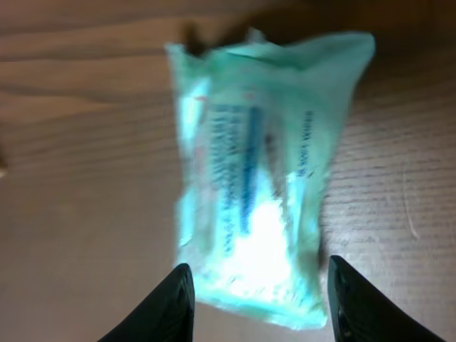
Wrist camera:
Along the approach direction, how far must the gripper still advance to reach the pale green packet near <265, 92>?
36 millimetres
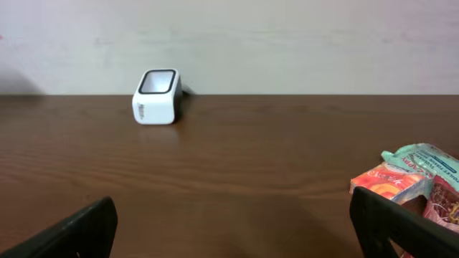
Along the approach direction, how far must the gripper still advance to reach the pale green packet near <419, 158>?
207 millimetres
